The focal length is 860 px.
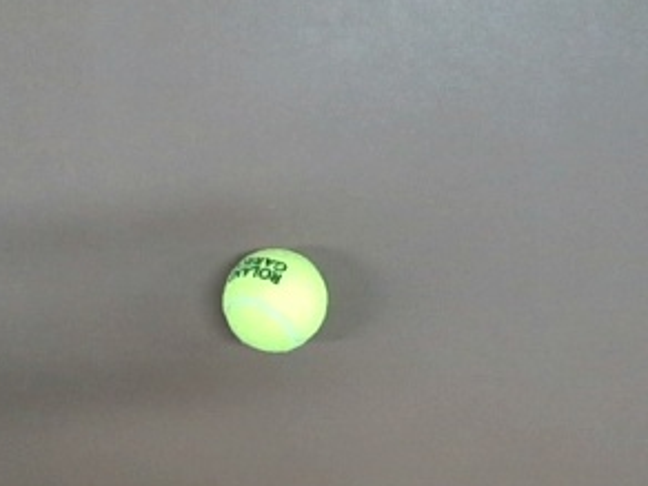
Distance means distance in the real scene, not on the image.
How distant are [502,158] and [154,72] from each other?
239mm

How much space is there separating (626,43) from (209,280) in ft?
1.048

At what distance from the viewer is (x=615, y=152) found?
0.589 metres

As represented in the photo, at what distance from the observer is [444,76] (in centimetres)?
57.6

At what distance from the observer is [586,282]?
605 millimetres

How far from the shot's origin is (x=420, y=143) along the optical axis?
58.4cm

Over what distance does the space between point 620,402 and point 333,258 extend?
234mm

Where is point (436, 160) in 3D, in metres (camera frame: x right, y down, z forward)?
(0.075, -0.055, 0.586)

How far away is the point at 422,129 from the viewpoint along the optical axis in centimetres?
58.2

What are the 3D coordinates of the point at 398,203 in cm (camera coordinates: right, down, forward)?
(5.0, -2.6, 59.1)

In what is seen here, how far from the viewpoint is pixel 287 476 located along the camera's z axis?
625mm

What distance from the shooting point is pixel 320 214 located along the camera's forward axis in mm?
591

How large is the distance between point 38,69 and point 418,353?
1.059 feet

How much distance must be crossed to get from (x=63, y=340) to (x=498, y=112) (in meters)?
0.340

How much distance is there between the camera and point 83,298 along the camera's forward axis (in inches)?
23.52

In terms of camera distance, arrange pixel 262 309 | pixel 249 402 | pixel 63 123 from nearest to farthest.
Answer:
pixel 262 309
pixel 63 123
pixel 249 402

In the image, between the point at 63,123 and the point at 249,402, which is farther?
the point at 249,402

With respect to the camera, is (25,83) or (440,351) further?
(440,351)

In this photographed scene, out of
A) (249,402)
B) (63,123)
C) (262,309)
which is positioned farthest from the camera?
(249,402)

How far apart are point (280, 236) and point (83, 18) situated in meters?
0.192

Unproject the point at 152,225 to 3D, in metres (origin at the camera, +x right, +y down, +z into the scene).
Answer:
(-0.118, -0.012, 0.589)

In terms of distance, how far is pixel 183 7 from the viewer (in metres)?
0.564

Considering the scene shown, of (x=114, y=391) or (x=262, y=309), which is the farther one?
(x=114, y=391)
